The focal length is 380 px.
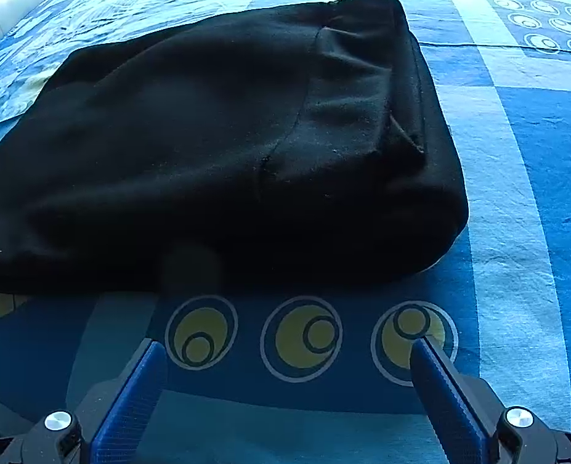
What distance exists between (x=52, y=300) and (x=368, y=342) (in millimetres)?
174

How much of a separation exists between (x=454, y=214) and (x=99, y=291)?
0.557ft

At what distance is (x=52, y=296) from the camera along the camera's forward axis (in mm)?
188

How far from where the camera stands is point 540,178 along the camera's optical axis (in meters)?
0.17

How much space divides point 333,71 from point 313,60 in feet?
0.05

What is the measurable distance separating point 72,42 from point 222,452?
657mm

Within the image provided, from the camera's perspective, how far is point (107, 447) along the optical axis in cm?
6.8

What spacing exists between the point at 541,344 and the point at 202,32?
251mm

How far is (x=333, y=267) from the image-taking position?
14.5 centimetres

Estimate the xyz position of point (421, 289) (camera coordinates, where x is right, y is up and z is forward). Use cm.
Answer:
(5.7, -2.4, 14.9)

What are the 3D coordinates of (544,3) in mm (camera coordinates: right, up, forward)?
(286, 259, 288)

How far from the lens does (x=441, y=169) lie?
12.7 cm

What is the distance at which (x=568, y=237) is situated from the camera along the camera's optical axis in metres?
0.14

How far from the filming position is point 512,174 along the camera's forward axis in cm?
17.3

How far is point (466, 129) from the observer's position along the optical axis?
0.20 m

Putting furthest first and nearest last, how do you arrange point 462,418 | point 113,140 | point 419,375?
point 113,140, point 419,375, point 462,418

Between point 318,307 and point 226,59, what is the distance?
0.14 m

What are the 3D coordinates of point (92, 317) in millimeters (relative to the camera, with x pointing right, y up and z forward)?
(-101, -44, 174)

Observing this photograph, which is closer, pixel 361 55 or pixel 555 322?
pixel 555 322

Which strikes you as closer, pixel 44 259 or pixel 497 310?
pixel 497 310

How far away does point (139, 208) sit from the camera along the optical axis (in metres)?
0.15

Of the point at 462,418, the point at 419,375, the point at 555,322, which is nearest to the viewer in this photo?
the point at 462,418
